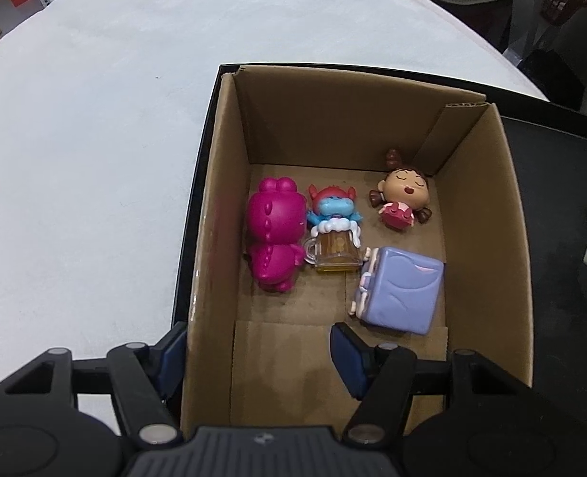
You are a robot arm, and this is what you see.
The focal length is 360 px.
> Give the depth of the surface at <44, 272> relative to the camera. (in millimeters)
237 millimeters.
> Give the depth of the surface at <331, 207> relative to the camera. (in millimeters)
216 millimeters.
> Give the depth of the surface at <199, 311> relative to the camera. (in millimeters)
135 millimeters.
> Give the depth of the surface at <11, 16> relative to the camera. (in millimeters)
1121 millimeters.
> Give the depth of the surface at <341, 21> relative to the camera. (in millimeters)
327 millimeters.
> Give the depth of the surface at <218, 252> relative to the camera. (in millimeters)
161 millimeters.
